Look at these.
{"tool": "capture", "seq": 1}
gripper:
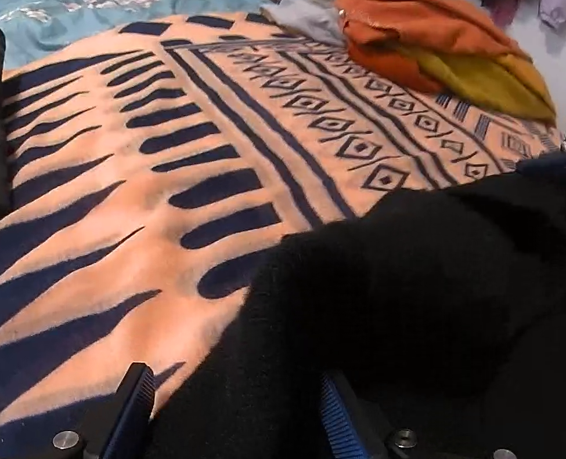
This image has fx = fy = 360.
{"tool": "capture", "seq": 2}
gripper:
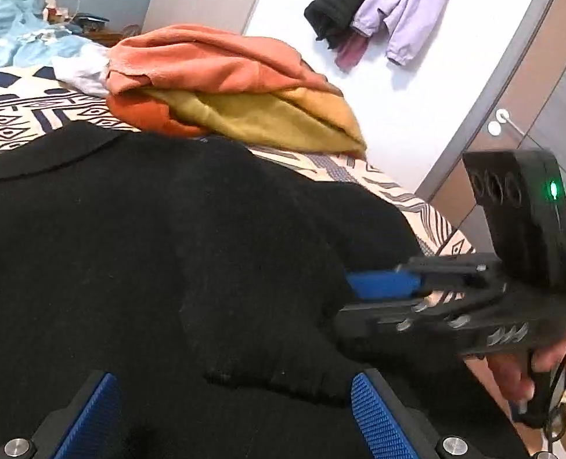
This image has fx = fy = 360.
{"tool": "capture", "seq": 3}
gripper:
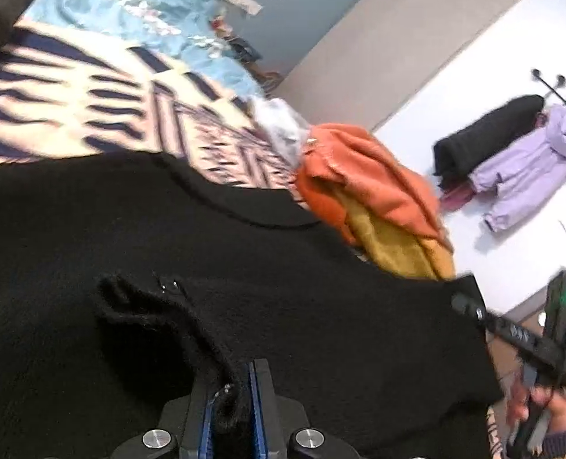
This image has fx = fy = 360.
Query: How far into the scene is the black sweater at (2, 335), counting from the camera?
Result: About 92 mm.
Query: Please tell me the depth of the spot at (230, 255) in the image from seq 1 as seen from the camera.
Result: I'd estimate 168 mm.
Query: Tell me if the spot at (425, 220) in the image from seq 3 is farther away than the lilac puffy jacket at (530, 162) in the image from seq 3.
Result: no
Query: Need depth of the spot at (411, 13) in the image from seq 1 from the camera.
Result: Maybe 330 mm.
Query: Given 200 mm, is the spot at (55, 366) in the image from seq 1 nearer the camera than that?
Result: yes
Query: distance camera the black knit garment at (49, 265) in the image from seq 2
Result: Roughly 151 mm from the viewpoint.
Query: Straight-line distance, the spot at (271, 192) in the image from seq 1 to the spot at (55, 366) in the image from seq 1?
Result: Looks like 141 mm.
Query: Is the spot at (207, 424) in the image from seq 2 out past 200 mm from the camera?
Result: no
